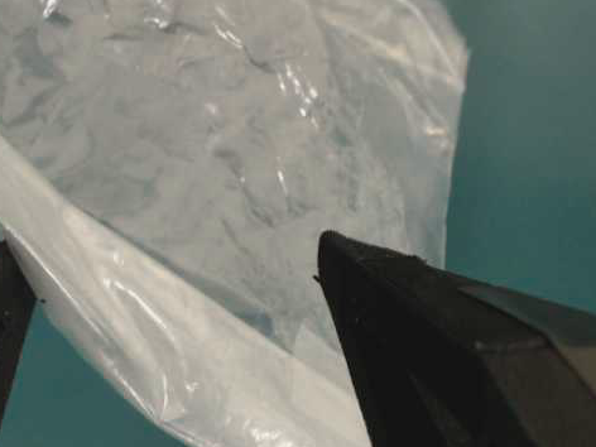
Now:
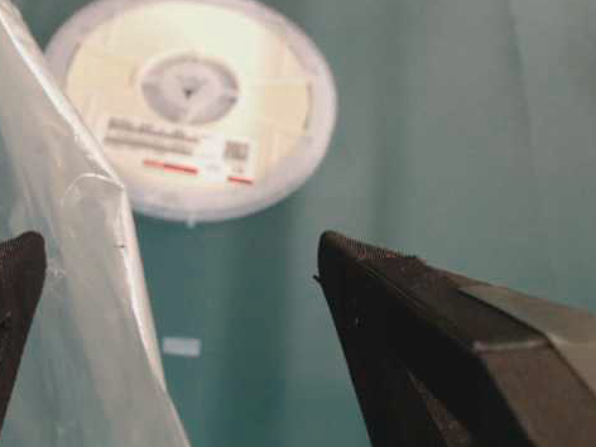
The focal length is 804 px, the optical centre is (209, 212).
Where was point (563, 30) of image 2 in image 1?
out of view
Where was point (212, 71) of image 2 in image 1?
out of view
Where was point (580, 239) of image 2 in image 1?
out of view
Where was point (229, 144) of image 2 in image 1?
out of view
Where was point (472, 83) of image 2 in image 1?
out of view
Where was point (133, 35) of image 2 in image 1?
out of view
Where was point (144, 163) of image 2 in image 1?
out of view
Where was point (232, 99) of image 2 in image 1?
out of view
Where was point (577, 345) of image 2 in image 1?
on the gripper
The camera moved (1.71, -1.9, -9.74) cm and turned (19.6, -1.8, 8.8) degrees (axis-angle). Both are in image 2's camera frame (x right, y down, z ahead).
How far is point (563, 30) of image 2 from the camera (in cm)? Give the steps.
Match in image 1: out of view, so can't triangulate
Depth by eye ≈ 52.1 cm
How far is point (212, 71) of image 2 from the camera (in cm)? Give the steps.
Match in image 1: out of view, so can't triangulate
Depth by eye ≈ 46.0 cm
